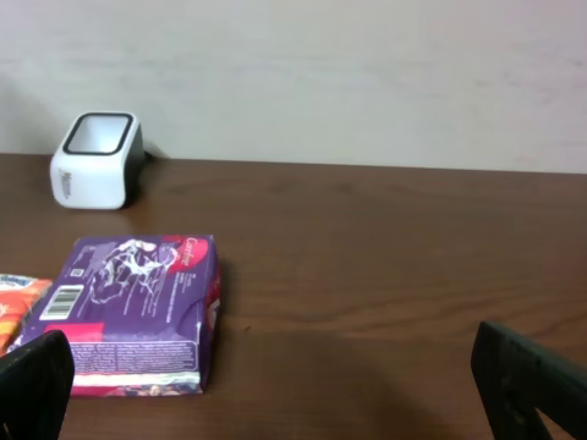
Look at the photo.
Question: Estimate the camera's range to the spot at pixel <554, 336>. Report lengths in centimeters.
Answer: 33.5

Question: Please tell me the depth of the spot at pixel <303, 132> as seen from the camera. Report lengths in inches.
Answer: 23.0

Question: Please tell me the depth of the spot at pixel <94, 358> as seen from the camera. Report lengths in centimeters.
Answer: 23.8

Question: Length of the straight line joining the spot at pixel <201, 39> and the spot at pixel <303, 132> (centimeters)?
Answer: 18.9

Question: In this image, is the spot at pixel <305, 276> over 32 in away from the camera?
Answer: No

